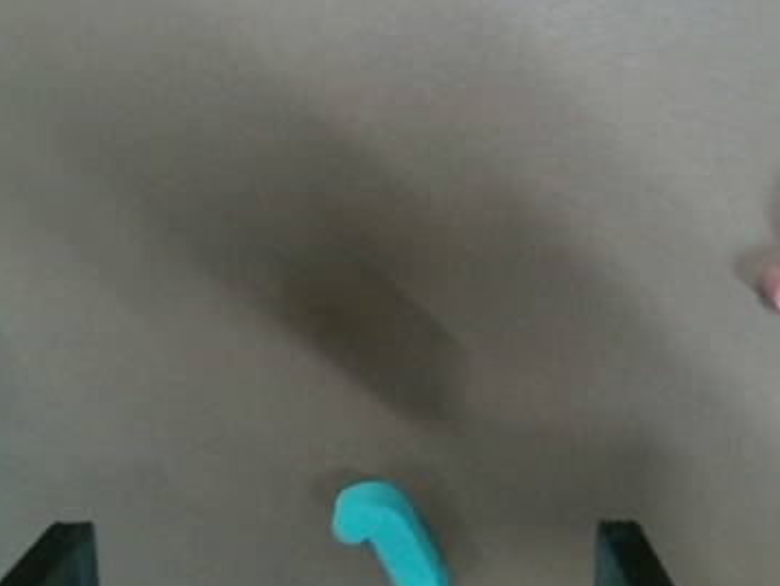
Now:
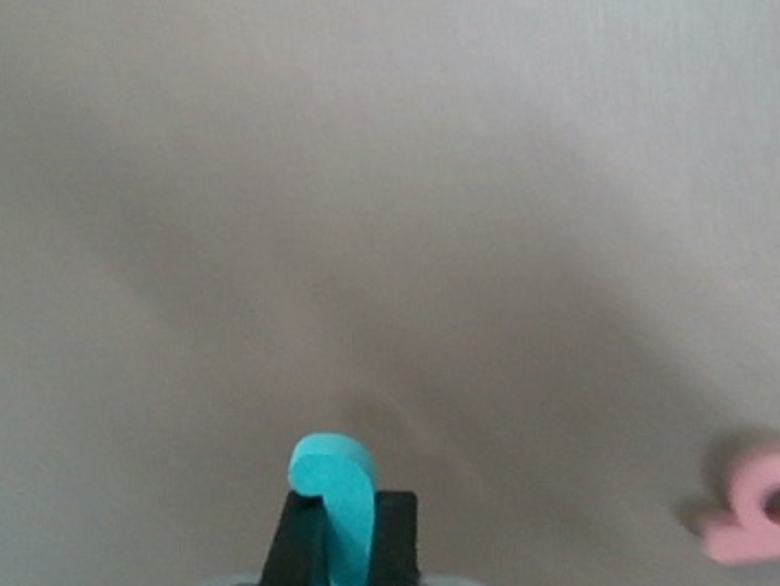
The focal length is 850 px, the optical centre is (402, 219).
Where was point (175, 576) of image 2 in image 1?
[97, 421]
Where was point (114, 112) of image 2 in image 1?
out of view
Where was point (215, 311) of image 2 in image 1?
[111, 56]
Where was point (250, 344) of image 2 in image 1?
[165, 98]
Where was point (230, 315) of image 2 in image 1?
[133, 60]
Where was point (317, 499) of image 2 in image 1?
on the gripper
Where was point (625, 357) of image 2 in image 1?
[672, 70]
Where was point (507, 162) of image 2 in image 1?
out of view
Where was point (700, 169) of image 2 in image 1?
out of view
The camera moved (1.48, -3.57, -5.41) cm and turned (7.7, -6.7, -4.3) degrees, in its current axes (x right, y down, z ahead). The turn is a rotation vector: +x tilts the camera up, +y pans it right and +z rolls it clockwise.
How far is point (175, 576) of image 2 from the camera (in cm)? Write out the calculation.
In image 1: (97, 421)
Lens distortion: small
Without the rotation = (97, 421) rotated by (-7.7, 6.7, 4.3) degrees = (177, 516)
Parallax in y = 516 − 576 = -60 px
Pixels from centre = 516 − 219 = 297 px
Depth = (focal length × move down − pixels from centre × move ahead) / parallax = (850 × (-3.57) − 297 × (-5.41)) / (-60) = (-3034.5 − (-1606.77)) / (-60) = -1427.73 / (-60) = 23.8 cm
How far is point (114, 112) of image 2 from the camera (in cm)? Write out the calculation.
In image 1: out of view, so can't triangulate
Estimated depth ≈ 21.6 cm
